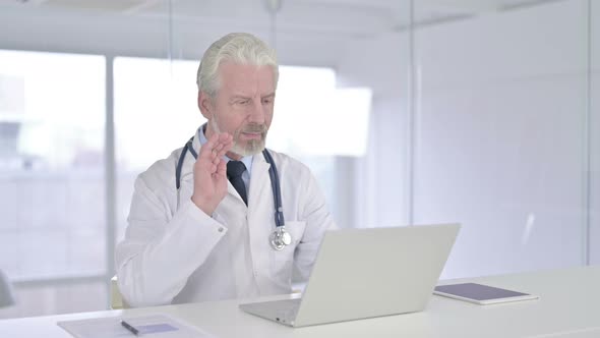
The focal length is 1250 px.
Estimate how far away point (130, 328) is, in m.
2.08
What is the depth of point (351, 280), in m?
2.13
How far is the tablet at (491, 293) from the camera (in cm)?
238.2
